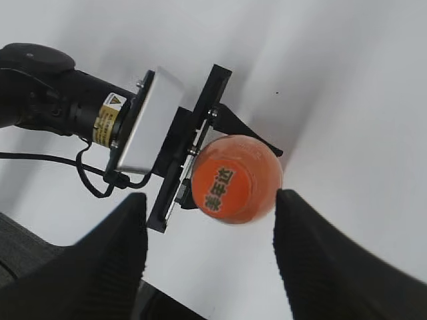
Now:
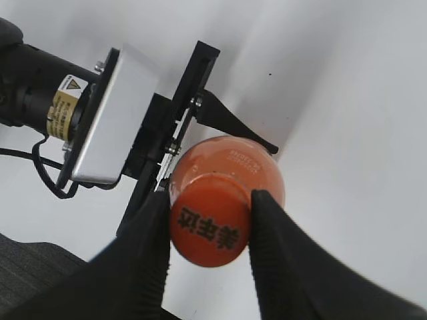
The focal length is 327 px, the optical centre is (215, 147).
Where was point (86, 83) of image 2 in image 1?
[125, 98]
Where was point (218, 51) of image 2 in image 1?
[230, 72]
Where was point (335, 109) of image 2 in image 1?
[335, 120]
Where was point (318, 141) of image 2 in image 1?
[321, 149]
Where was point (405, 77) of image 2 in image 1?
[397, 91]
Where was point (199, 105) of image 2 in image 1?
[215, 115]
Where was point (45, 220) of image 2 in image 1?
[80, 222]
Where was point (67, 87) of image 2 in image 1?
[110, 102]
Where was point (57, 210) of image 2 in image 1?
[91, 213]
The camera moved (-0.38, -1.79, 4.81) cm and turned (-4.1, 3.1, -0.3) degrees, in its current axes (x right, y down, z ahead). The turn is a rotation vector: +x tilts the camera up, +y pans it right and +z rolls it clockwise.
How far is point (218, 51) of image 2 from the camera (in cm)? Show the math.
Same point in image 1: (230, 72)
Lens distortion: small
With the camera's turn undone = (230, 72) rotated by (4.1, -3.1, 0.3) degrees = (213, 47)
Shift in x = 213 - 218 = -5 px, too small to triangulate
Estimated depth ≈ 24.6 cm
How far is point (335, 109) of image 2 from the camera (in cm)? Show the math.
Same point in image 1: (335, 120)
Lens distortion: small
With the camera's turn undone = (335, 120) rotated by (4.1, -3.1, 0.3) degrees = (316, 98)
Shift in x = 316 - 335 = -19 px
Pixels from centre = 316 - 215 = 101 px
Depth = (focal length · move right - pixels from centre · move ahead) / shift = (327 · (-0.38) - 101 · 4.81) / (-19) = (-124.26 - 485.81) / (-19) = -610.07 / (-19) = 32.1 cm
